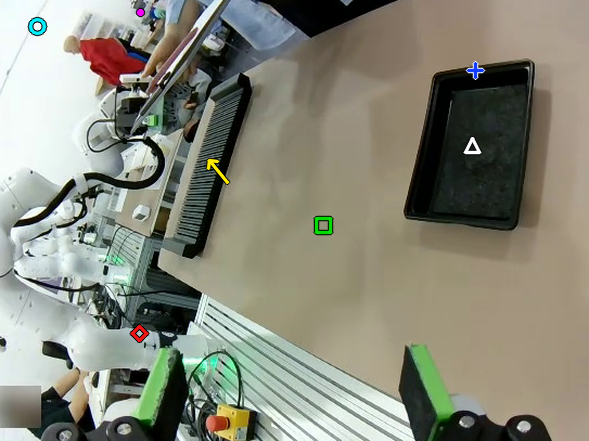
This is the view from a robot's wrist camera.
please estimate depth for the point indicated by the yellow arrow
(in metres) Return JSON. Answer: {"value_m": 0.99}
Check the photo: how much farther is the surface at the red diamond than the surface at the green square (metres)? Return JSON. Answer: {"value_m": 0.38}
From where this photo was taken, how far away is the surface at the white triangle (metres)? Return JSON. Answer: {"value_m": 0.40}
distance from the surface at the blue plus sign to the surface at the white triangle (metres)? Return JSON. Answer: {"value_m": 0.09}
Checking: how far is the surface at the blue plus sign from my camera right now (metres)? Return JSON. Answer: {"value_m": 0.40}
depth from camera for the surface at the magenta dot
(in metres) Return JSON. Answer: {"value_m": 4.28}
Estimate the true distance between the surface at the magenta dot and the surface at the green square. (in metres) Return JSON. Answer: {"value_m": 5.02}
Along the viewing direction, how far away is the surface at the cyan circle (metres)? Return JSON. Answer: {"value_m": 3.57}
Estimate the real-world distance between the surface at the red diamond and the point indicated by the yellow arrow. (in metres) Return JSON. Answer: {"value_m": 0.50}
